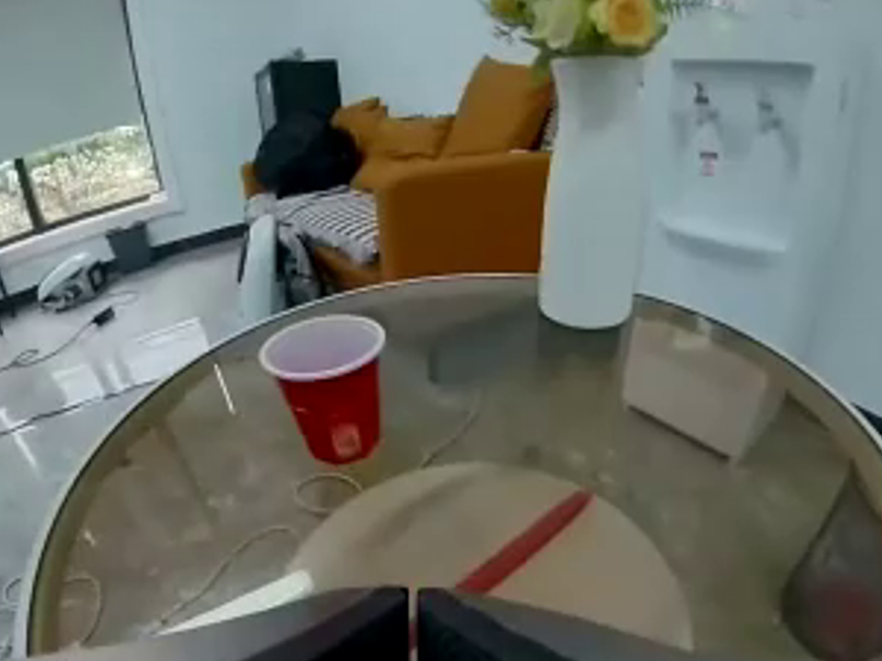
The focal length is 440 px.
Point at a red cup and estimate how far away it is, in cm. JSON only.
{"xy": [324, 383], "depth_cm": 23.6}
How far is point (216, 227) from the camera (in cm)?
288.8
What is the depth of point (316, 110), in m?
2.290
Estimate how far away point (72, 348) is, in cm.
164.5
